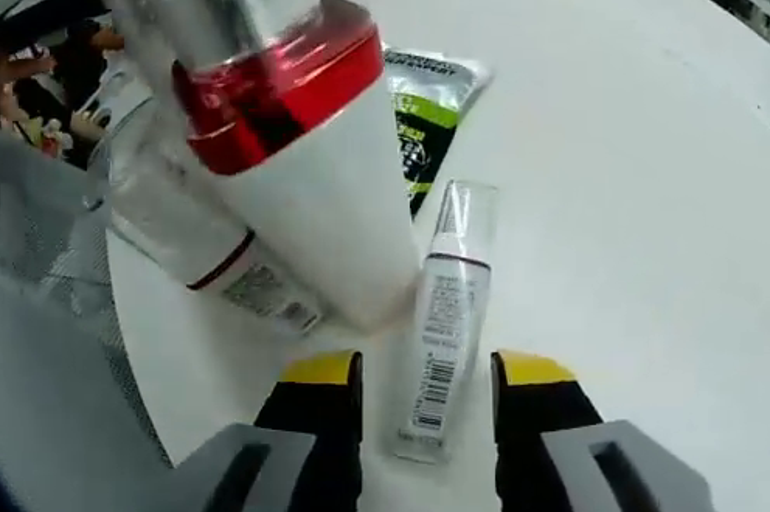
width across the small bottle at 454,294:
2.5 cm
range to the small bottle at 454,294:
12.2 cm
